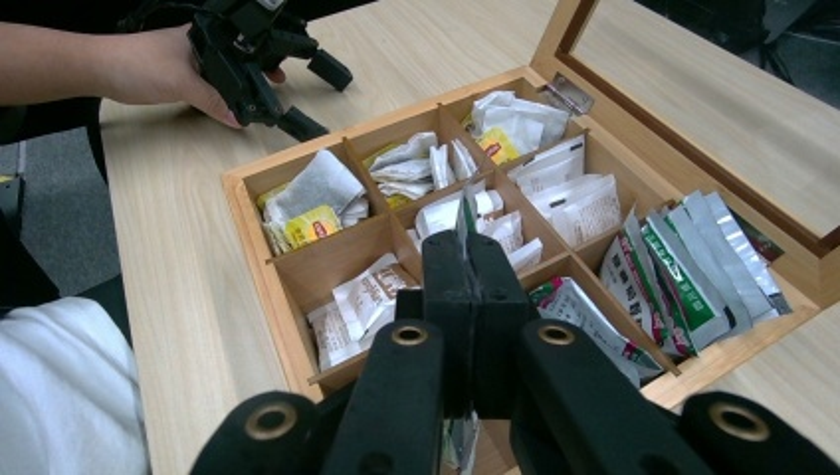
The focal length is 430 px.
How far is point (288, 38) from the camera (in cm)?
38.0
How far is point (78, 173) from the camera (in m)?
1.31
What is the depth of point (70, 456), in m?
0.25
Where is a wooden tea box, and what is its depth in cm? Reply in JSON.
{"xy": [666, 153], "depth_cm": 24.6}
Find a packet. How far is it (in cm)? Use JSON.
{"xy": [365, 295], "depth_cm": 23.8}
